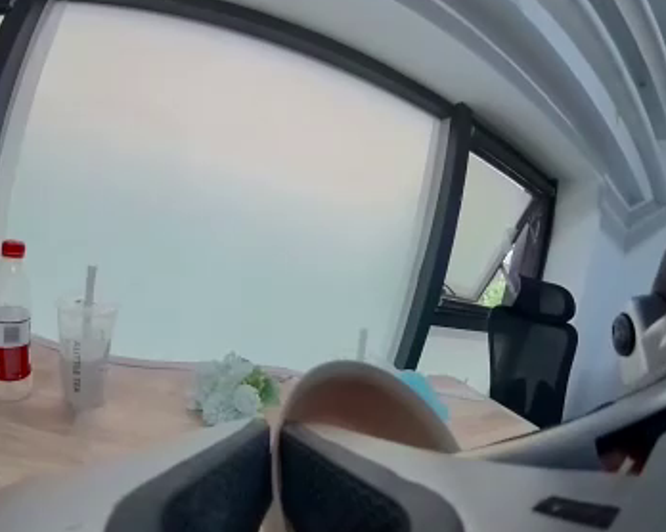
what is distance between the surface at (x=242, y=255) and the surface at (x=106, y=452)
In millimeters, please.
Straight line: 705mm.

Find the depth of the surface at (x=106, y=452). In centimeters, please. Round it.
Approximately 24cm.

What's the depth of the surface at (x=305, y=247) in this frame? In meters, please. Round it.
I'd estimate 0.99m.

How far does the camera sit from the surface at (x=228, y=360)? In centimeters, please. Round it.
It's 39cm away.

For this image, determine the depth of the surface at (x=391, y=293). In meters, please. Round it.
Roughly 1.20m.

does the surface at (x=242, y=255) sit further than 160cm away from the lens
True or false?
False.

